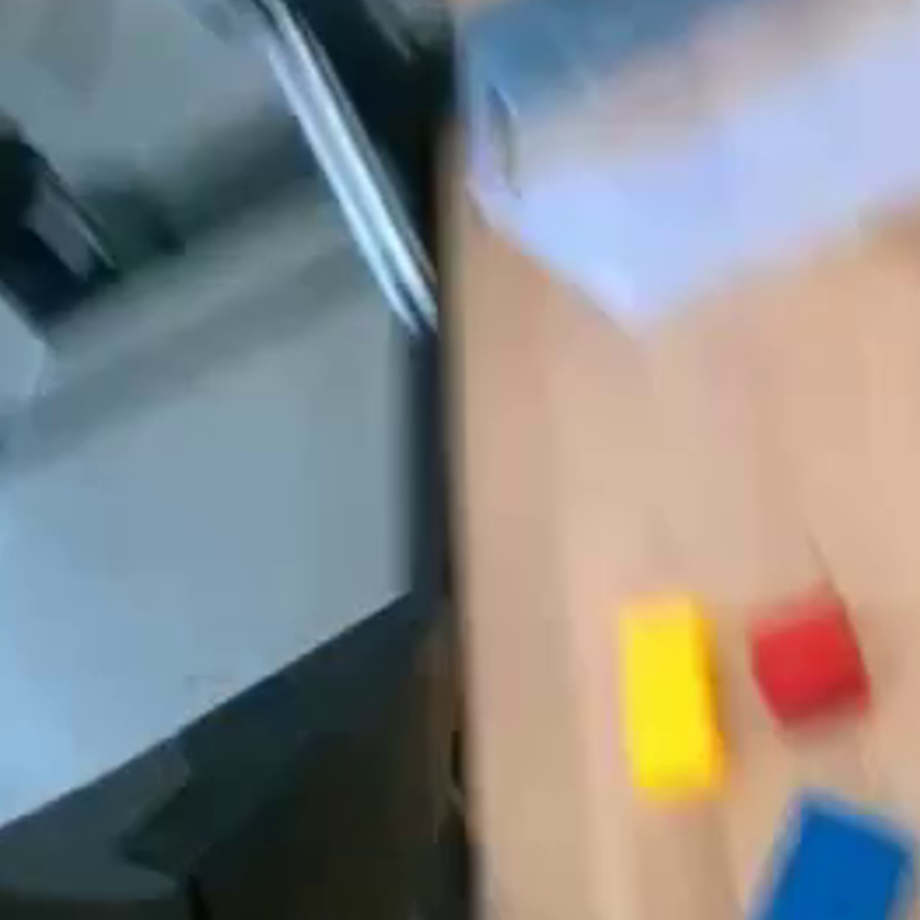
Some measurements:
Looking at the yellow block at pixel (676,746), how wide is it?
30 millimetres
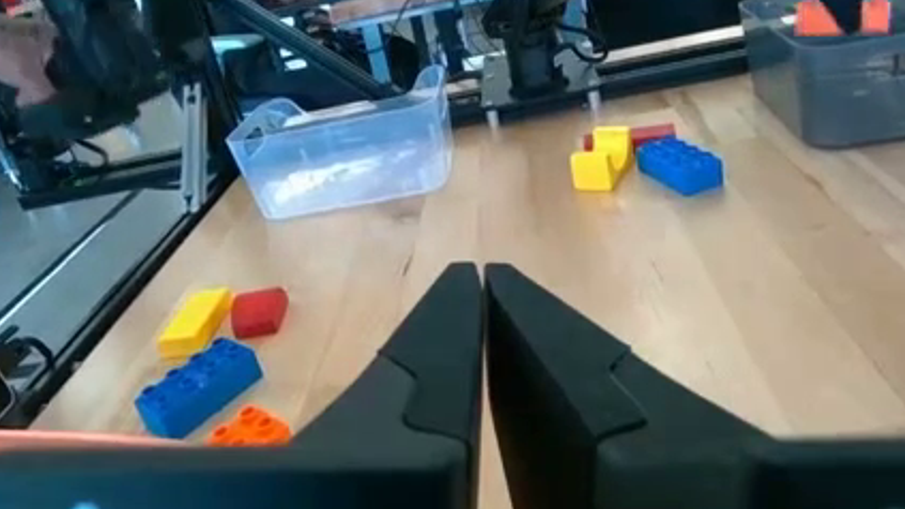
Looking at the blue brick at pixel (200,386), how wide is it?
32 millimetres
